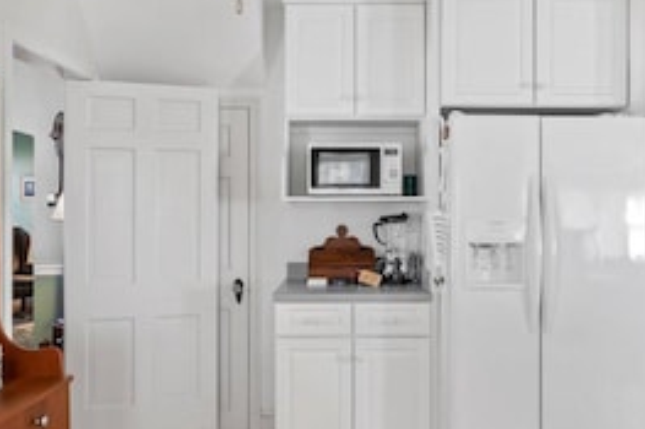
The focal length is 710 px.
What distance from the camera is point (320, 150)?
3.84 metres

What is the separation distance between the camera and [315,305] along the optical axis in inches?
141

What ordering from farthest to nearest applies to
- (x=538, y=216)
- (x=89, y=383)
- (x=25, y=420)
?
(x=89, y=383), (x=538, y=216), (x=25, y=420)

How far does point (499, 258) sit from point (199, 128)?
1.84m

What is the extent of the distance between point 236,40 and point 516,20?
1507 mm

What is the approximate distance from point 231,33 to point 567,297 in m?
2.24

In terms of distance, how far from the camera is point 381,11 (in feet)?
12.3

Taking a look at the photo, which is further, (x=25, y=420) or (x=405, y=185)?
(x=405, y=185)

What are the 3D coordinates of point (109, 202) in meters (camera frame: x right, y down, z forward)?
(-1.16, -0.07, 3.88)

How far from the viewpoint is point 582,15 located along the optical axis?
11.3ft

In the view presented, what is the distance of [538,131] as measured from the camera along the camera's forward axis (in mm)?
3201

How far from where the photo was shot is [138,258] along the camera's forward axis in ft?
12.9

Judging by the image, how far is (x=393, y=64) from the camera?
3.75 m

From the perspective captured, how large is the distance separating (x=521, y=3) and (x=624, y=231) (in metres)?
1.22

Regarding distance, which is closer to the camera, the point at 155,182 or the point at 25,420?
the point at 25,420

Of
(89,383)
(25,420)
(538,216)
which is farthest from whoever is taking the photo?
(89,383)

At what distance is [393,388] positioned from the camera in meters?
3.58

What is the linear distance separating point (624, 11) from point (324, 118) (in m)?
1.59

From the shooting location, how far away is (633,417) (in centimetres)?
323

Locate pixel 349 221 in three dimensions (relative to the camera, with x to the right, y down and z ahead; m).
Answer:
(0.17, 0.04, 4.15)

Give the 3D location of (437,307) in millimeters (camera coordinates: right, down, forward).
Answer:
(579, 461, 3502)

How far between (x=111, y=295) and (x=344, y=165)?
145cm

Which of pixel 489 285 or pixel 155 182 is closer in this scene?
pixel 489 285
